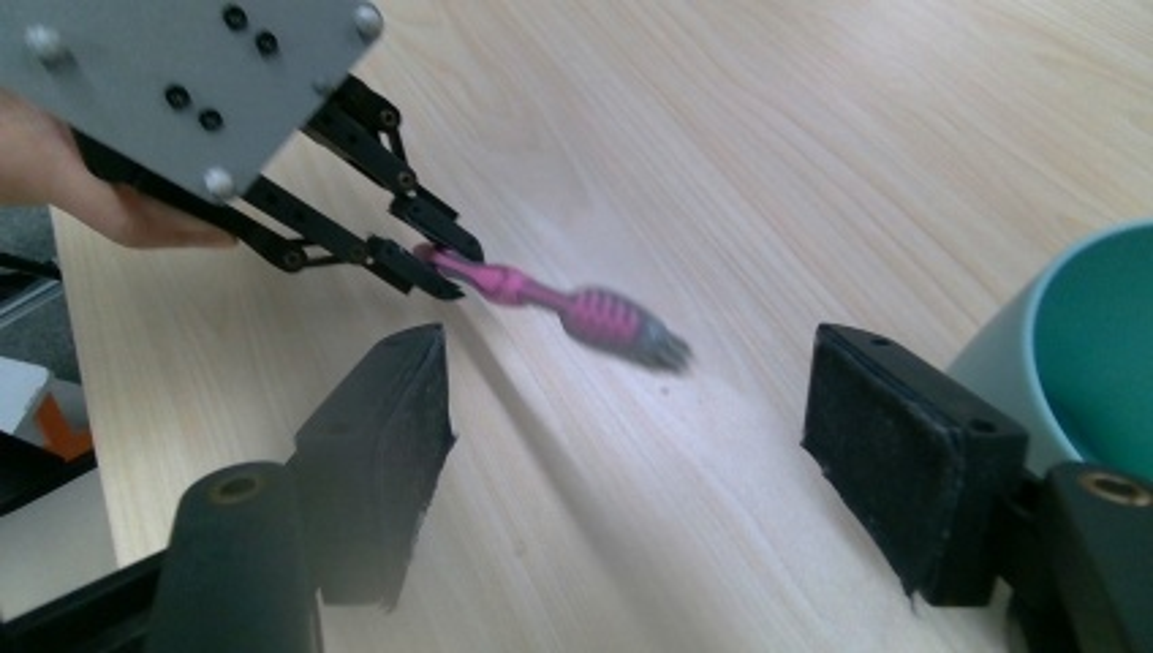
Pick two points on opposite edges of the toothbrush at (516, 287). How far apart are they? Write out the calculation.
True size ≈ 12.4 cm
Edge pixels: (414, 249), (689, 351)
Size in pixels = √((689 - 414)² + (351 - 249)²) = 293 px
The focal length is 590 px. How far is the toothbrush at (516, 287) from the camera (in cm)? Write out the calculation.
Distance = focal length × true size / size in pixels = 590 × 12.4 / 293 = 25.0 cm
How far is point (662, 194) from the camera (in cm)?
29.3
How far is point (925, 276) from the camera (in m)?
0.256
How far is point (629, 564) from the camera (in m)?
0.222
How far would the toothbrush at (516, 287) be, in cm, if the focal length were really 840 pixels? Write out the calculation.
Distance = focal length × true size / size in pixels = 840 × 12.4 / 293 = 35.5 cm
